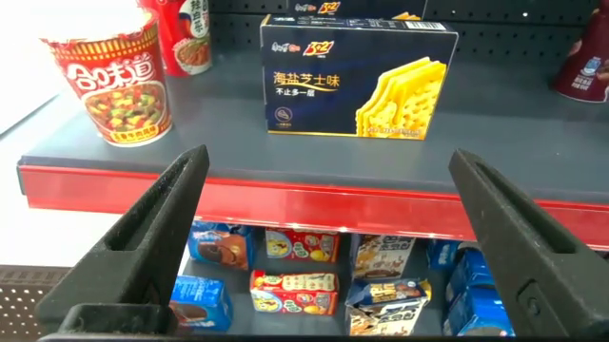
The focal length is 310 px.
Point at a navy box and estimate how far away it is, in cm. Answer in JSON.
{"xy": [357, 76], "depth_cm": 25.8}
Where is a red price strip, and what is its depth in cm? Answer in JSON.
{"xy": [314, 201], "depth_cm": 25.4}
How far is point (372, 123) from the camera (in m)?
0.286
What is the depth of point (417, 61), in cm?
24.7
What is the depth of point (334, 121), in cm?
28.6
